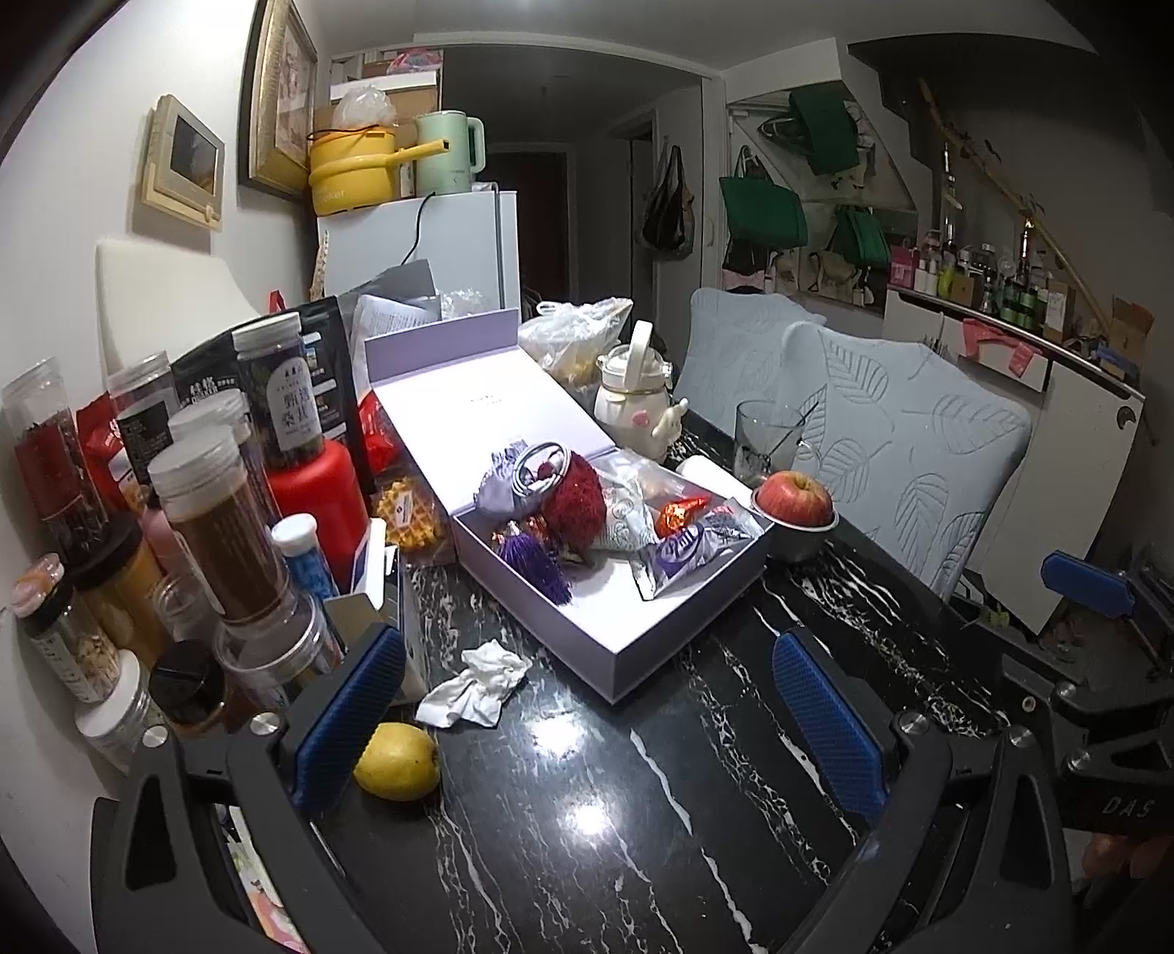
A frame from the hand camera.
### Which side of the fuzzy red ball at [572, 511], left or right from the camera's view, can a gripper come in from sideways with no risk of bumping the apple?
left

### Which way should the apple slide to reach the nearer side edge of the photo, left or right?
right

